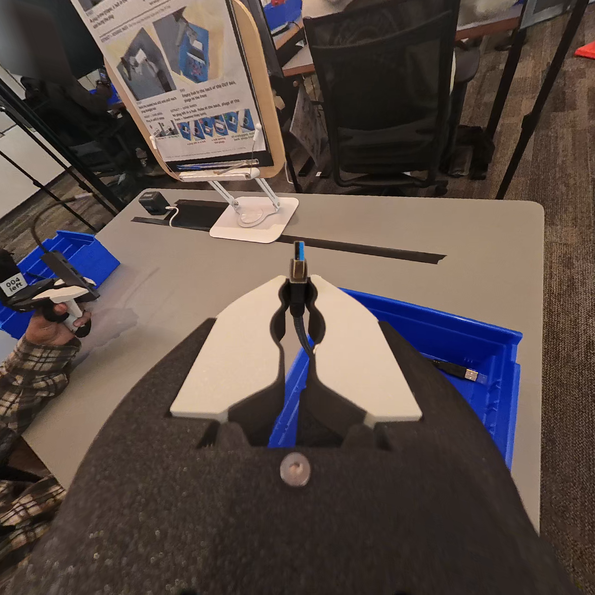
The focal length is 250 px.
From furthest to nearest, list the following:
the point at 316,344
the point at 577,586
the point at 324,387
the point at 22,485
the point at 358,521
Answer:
the point at 577,586
the point at 22,485
the point at 316,344
the point at 324,387
the point at 358,521

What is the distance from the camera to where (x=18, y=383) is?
18.72 inches

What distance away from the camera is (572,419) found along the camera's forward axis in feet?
2.715

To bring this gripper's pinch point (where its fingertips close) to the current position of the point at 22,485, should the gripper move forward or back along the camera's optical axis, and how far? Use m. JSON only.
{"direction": "forward", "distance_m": 0.323}

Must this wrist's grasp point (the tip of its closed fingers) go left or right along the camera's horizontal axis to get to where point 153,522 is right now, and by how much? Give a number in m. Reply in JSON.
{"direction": "left", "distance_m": 0.024}

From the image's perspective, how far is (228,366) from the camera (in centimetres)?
7.5

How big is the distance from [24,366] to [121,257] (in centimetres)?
37.8

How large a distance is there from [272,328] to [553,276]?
1511mm

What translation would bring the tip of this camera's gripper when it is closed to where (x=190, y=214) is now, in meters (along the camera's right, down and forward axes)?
(-0.337, -0.250, 0.639)

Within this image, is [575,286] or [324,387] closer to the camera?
[324,387]

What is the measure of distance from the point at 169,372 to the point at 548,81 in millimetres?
1235

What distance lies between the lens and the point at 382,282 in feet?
1.488

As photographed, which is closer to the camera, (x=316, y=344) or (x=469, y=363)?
(x=316, y=344)

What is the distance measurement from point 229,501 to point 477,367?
0.381 m

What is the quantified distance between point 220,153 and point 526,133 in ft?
3.438

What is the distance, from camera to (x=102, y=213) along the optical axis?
113.68 inches

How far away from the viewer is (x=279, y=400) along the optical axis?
0.076 metres

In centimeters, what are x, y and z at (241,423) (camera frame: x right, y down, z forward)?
(-1.5, 3.3, 6.6)

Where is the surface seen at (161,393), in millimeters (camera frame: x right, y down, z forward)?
(-37, 26, 67)

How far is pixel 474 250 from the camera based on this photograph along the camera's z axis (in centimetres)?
43.6

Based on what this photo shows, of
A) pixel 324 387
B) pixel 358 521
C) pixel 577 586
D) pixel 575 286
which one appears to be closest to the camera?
pixel 358 521

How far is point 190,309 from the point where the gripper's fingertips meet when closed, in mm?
475

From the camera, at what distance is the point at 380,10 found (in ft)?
2.354

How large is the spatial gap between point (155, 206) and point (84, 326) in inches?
17.83

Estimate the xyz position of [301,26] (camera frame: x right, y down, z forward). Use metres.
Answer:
(0.022, -1.697, 1.561)

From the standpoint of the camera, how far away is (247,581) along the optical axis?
0.121ft

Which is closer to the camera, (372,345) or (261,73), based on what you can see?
(372,345)
